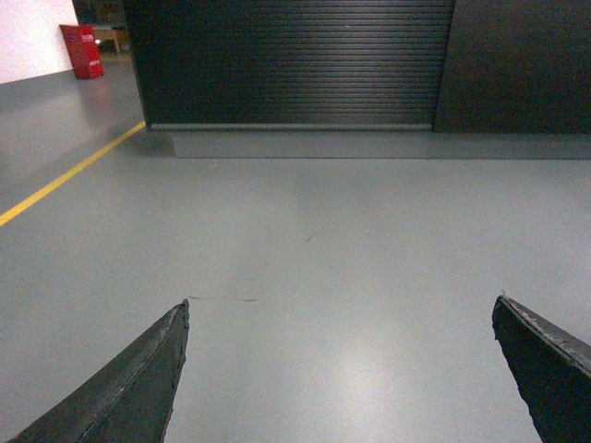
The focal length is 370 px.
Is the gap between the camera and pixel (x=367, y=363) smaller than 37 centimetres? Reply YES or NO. NO
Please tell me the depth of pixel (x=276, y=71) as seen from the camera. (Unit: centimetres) 167.6 centimetres
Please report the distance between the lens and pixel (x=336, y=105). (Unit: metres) 1.720 metres
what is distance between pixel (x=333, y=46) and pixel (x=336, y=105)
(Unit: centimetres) 25.0 centimetres
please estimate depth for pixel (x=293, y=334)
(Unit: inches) 34.1 inches
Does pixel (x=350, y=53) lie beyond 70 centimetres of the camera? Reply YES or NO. YES
